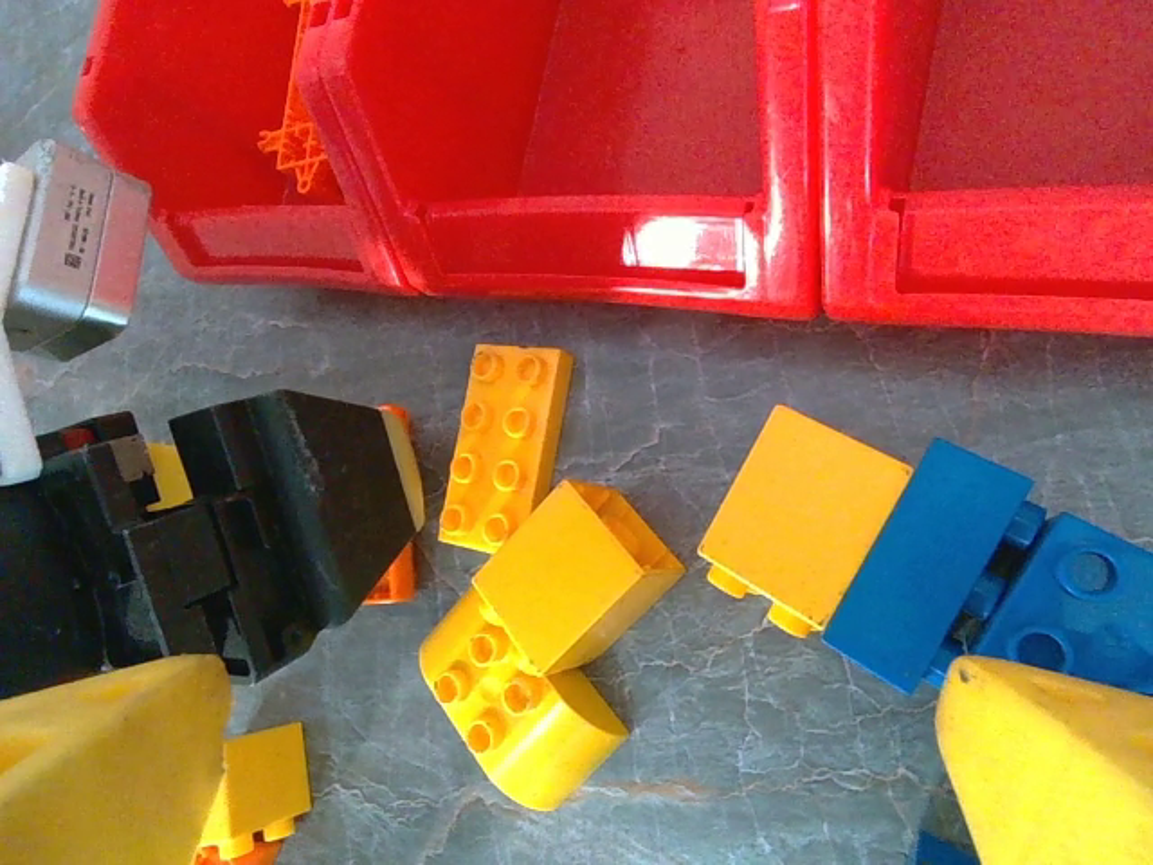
If this photo were rotated 360 degrees, which side would the smooth-faced yellow block seen at (802,514) be on, right or left?

right

If the yellow brick seen at (517,386) and the blue brick seen at (959,505) exchange spots in this image, where does the yellow brick seen at (517,386) sit relative to the blue brick seen at (959,505), right or left?

right

If the yellow brick seen at (517,386) tows the smooth-faced yellow block seen at (802,514) behind it, which way is the pair heading in the image, right or left?

left

